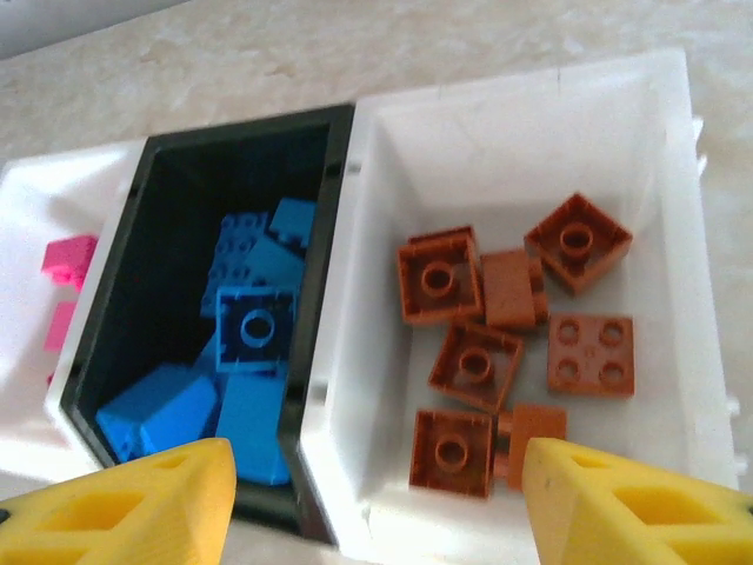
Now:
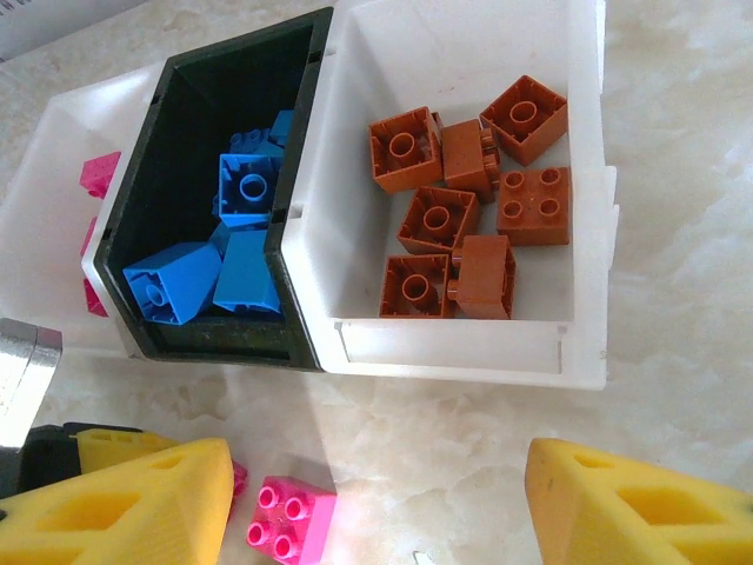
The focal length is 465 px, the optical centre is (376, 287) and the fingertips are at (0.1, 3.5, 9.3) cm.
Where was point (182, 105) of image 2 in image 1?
[166, 193]
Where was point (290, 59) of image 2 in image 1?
[298, 153]
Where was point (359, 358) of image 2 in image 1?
[385, 538]
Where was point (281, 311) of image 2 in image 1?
[293, 488]
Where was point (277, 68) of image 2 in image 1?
[281, 157]
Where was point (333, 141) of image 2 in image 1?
[359, 291]
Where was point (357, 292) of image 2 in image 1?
[381, 449]
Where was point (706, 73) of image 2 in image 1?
out of view
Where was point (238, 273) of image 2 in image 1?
[240, 434]
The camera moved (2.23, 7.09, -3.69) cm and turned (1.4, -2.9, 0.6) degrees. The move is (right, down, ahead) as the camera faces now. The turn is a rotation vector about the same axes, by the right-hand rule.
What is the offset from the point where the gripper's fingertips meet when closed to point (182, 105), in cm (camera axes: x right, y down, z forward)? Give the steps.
Match in image 1: (166, 193)
Lens distortion: small
Without the rotation = (166, 193) rotated by (-1.4, 2.9, -0.6) degrees = (194, 209)
Disparity in y = 209 − 105 = 104 px
Pixels from centre = 209 − 287 = -78 px
Depth = (focal length × move down − pixels from centre × move ahead) ÷ disparity = (465 × 7.09 − (-78) × (-3.69)) ÷ 104 = (3296.85 − 287.82) ÷ 104 = 3009.03 ÷ 104 = 28.9 cm
Right of the camera ≈ -12.2 cm
Down from the camera ≈ -11.5 cm
From the fingertips = (right, down, depth) − fingertips = (-12.2, -11.5, 28.9) − (0.1, 3.5, 9.3) = (-12.3, -15.0, 19.6) cm
Would the fingertips close on that exact spot? no
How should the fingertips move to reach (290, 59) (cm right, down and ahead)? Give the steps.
Match in image 1: (298, 153)
Lens distortion: small
Without the rotation = (298, 153) rotated by (-1.4, 2.9, -0.6) degrees = (321, 167)
Disparity in y = 167 − 59 = 108 px
Pixels from centre = 167 − 287 = -120 px
Depth = (focal length × move down − pixels from centre × move ahead) ÷ disparity = (465 × 7.09 − (-120) × (-3.69)) ÷ 108 = (3296.85 − 442.8) ÷ 108 = 2854.05 ÷ 108 = 26.4 cm
Right of the camera = (x − centre x) × depth ÷ focal length = (290 − 376) × 26.4 ÷ 465 = -4.9 cm
Down from the camera = (y − centre y) × depth ÷ focal length = (59 − 287) × 26.4 ÷ 465 = -12.9 cm
From the fingertips = (right, down, depth) − fingertips = (-4.9, -12.9, 26.4) − (0.1, 3.5, 9.3) = (-5.0, -16.4, 17.1) cm
Would the fingertips close on that exact spot? no
